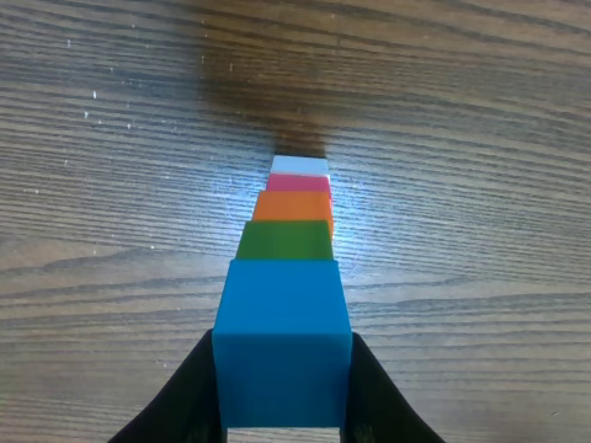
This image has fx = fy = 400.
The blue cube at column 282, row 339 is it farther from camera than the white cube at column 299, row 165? no
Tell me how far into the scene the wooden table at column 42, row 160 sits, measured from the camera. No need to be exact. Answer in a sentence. The distance from the camera to the wooden table at column 42, row 160 is 8 in.
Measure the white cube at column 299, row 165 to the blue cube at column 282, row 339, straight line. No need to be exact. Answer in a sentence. From the white cube at column 299, row 165 to the blue cube at column 282, row 339 it is 5 in.
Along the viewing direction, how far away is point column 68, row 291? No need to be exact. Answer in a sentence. Point column 68, row 291 has a depth from the camera of 9 in.
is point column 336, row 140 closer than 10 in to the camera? yes
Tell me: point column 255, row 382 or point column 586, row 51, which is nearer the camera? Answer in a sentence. Between point column 255, row 382 and point column 586, row 51, the one more in the foreground is point column 255, row 382.
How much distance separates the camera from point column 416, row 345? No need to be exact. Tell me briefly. The depth at point column 416, row 345 is 10 in.
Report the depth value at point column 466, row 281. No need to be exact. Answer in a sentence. In camera coordinates, point column 466, row 281 has a depth of 9 in.
